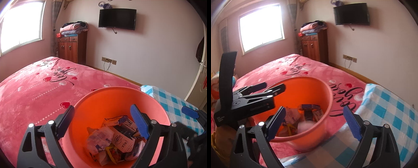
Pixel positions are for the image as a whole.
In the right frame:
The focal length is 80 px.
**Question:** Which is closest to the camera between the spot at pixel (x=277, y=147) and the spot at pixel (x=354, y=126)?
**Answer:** The spot at pixel (x=354, y=126).

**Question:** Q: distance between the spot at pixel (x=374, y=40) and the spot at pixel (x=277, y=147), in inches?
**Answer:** Approximately 64.2 in.

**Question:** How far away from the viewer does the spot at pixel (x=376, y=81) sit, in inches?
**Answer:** Approximately 45.7 in.

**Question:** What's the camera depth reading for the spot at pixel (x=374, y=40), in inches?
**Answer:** Approximately 33.8 in.

